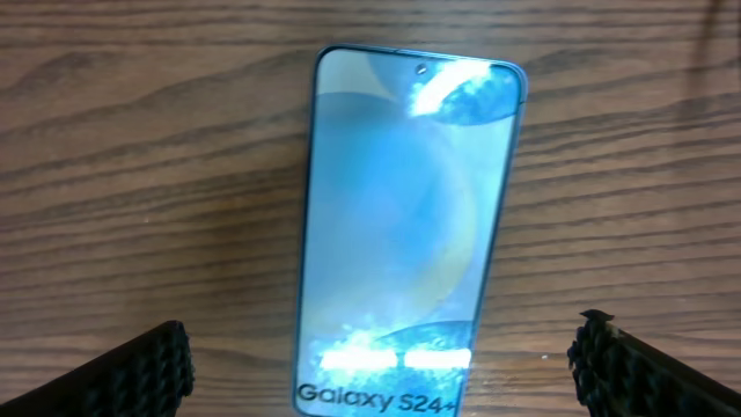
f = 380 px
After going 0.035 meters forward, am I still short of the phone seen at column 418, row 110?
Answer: yes
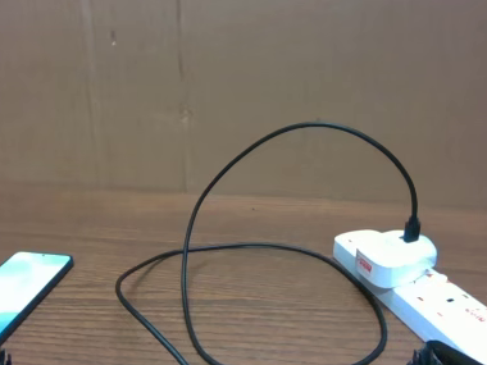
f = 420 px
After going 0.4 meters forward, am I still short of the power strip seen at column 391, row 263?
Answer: no
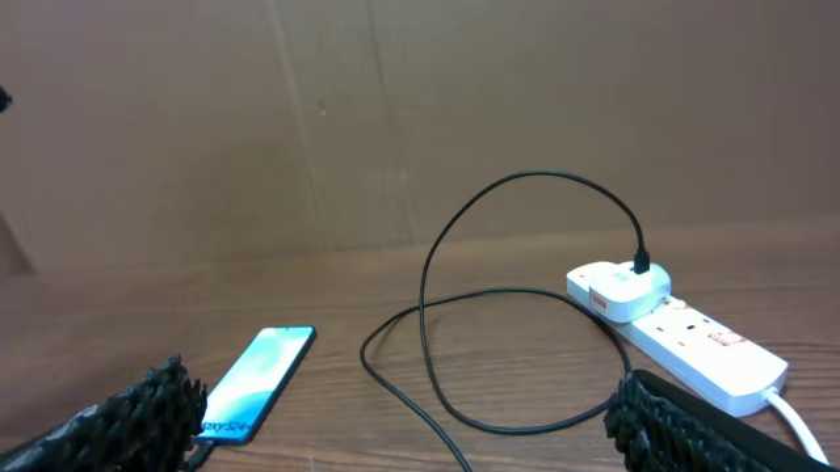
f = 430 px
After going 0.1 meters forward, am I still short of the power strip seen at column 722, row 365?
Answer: yes
